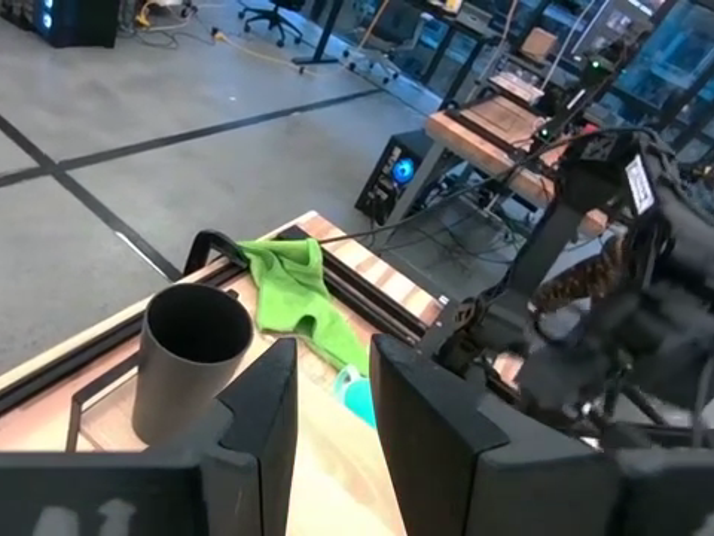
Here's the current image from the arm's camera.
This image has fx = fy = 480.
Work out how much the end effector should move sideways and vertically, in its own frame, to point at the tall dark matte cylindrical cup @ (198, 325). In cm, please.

Move the gripper 8.2 cm left and 11.5 cm down.

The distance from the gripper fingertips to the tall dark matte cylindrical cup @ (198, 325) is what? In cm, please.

Distance is 28.6 cm.

